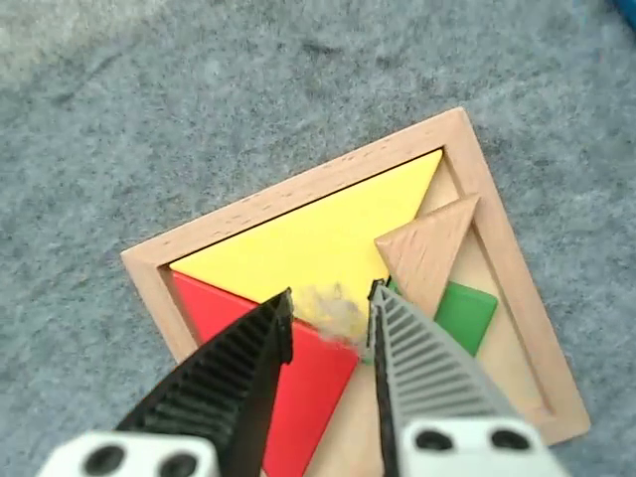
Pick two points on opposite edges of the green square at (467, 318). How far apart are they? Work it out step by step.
Real span ≈ 1.7 cm
Endpoints: (439, 306), (487, 327)
Span in the image = √((487 - 439)² + (327 - 306)²) = 52 px
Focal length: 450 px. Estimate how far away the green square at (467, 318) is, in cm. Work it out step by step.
Distance from the camera = focal length × real span / span in the image = 450 × 1.7 / 52 = 14.7 cm
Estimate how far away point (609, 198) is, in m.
0.148
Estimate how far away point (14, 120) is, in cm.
15.2
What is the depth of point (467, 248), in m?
0.144
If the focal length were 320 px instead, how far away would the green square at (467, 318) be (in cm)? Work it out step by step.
Distance from the camera = focal length × real span / span in the image = 320 × 1.7 / 52 = 10.5 cm
